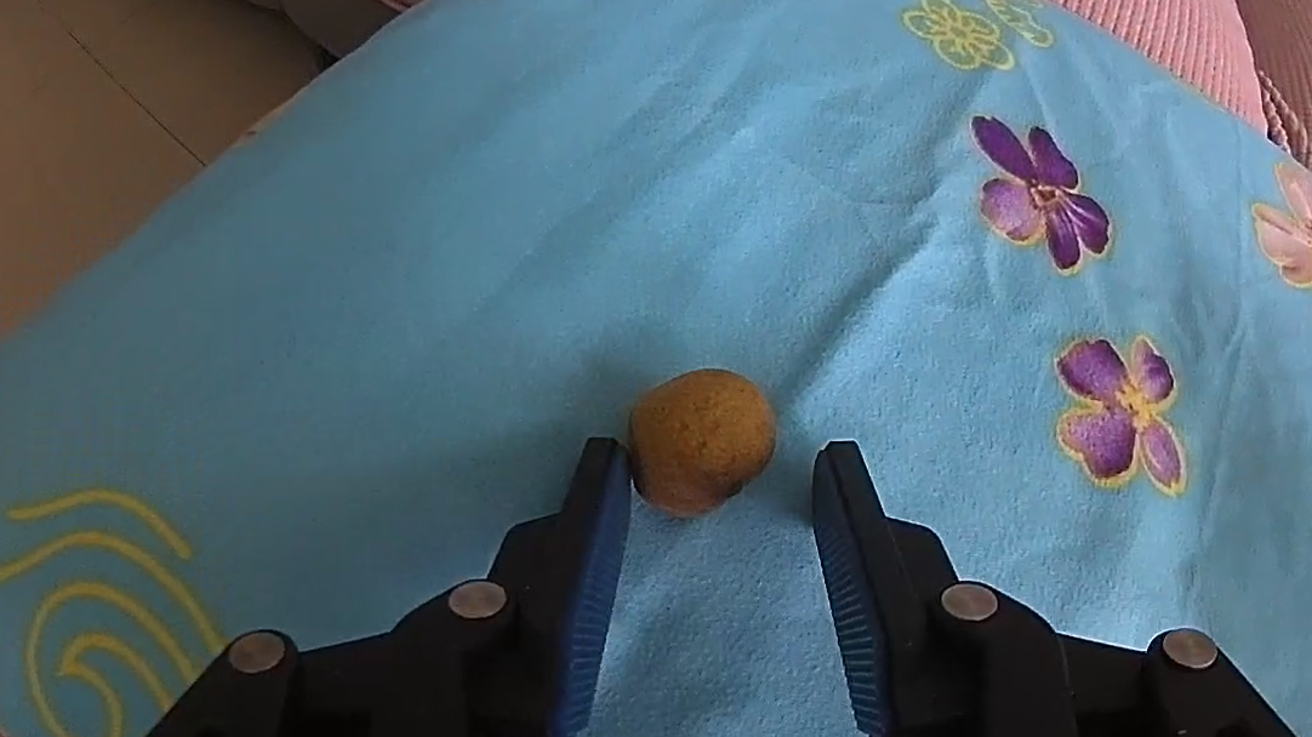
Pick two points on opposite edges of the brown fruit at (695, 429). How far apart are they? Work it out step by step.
Actual size: about 2.2 cm
Edge pixels: (673, 378), (726, 500)
Apparent size = sqrt((726 - 673)^2 + (500 - 378)^2) = 133 px
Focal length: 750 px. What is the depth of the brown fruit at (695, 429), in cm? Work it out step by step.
Distance from the camera = focal length * actual size / apparent size = 750 * 2.2 / 133 = 12.4 cm
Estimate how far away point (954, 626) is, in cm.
7.3
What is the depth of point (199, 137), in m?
0.696
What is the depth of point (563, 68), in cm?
17.8
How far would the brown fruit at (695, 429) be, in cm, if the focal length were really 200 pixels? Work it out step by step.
Distance from the camera = focal length * actual size / apparent size = 200 * 2.2 / 133 = 3.3 cm
